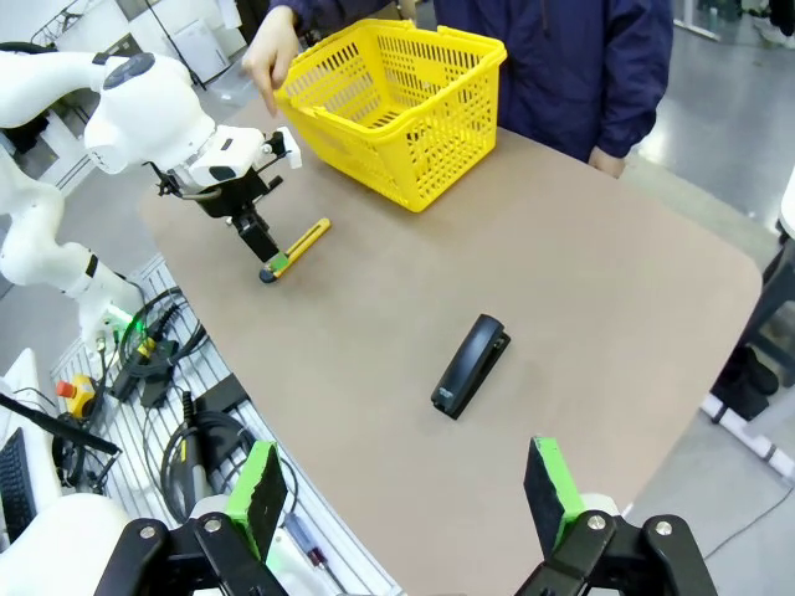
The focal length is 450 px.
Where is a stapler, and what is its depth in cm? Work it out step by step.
Position in the image: (471, 364)
Edge pixels: (442, 411), (499, 321)
Apparent size = sqrt((499 - 442)^2 + (411 - 321)^2) = 107 px
True size: about 11.7 cm
Distance from the camera = focal length * true size / apparent size = 450 * 11.7 / 107 = 49.2 cm
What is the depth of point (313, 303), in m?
0.65
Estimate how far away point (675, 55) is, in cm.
213.8
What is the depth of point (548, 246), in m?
0.58
